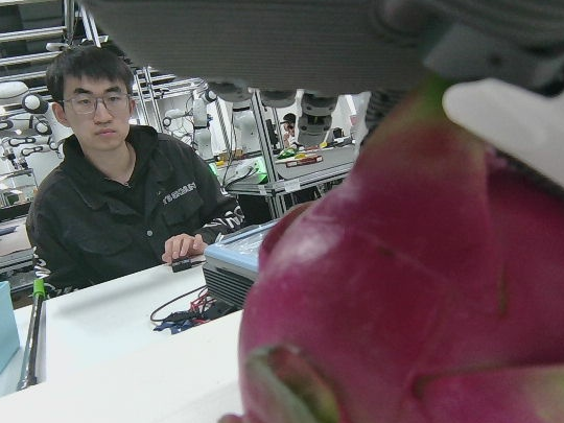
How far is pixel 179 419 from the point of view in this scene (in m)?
0.289

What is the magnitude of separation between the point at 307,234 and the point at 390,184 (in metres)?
0.019

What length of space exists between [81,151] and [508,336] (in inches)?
49.73

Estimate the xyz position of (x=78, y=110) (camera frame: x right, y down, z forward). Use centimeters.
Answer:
(-46.3, -23.1, 108.6)

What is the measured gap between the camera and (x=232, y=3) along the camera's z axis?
78 millimetres

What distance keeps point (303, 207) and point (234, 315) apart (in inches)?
13.57

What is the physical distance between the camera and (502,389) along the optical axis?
0.255 ft

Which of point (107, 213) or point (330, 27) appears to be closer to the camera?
point (330, 27)

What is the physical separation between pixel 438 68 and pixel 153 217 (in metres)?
1.198

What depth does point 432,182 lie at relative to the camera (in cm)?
8.6

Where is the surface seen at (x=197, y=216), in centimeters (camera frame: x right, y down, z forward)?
(-22.5, 1.4, 128.6)

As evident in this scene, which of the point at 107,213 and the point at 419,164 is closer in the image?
the point at 419,164

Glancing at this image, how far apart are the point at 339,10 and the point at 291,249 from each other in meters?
0.045

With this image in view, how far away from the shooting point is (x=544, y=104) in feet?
0.249

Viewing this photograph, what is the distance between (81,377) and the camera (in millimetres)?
379

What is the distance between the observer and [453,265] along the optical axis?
83 millimetres

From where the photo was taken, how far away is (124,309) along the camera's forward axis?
82.9 centimetres

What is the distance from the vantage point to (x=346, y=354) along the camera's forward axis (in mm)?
84

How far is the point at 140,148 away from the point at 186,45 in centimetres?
121.5

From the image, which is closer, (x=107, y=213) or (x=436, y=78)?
(x=436, y=78)

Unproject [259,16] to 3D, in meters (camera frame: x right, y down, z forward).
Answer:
(-0.004, -0.033, 0.080)
